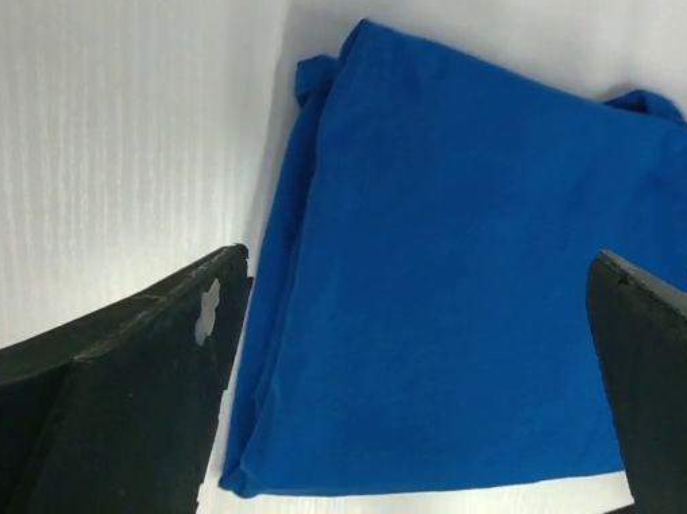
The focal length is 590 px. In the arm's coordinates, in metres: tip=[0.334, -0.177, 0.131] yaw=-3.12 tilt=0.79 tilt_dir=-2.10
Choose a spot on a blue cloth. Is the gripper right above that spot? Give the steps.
Blue cloth: at (467, 177)
Spot straight below the gripper: (296, 189)
Offset right in the image ≈ 0.080 m
Offset up in the image ≈ -0.002 m
Image right, in the arm's axes = (cos(yaw), sin(yaw)) = (cos(-3.12), sin(-3.12)) = (-1.000, -0.022)
Image up, in the arm's axes = (-sin(yaw), cos(yaw)) = (0.022, -1.000)
Move = offset right × image right + offset up × image up = 0.080 × (-1.000, -0.022) + (-0.002) × (0.022, -1.000) = (-0.080, 0.000) m
New position = tip + move = (0.334, -0.177) + (-0.080, 0.000) = (0.254, -0.177) m
Distance to move = √((-0.080)² + 0.000²) = 0.080 m
Lined up (within 0.02 m)? 0.080 ≥ 0.02, so no
